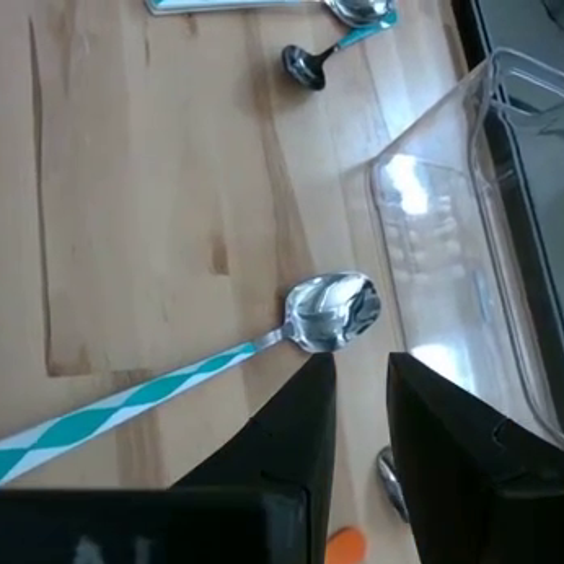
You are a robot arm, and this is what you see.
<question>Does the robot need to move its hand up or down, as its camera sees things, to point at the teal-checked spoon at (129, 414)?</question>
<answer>down</answer>
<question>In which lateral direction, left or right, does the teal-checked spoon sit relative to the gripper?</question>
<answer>left</answer>
